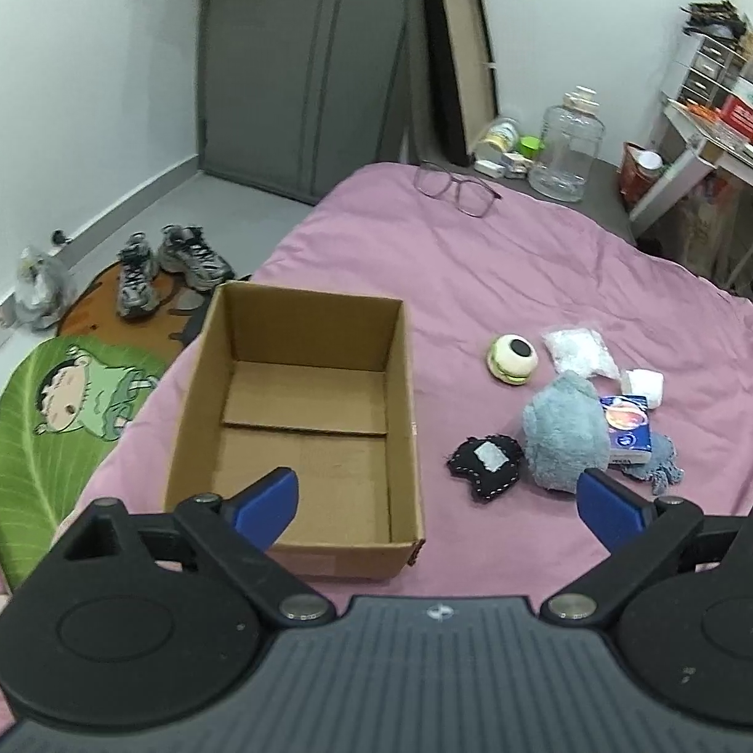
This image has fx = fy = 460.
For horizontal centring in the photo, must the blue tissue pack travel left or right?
Left.
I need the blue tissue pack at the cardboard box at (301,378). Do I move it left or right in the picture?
Left.
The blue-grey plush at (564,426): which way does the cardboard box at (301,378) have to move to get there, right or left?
Right.
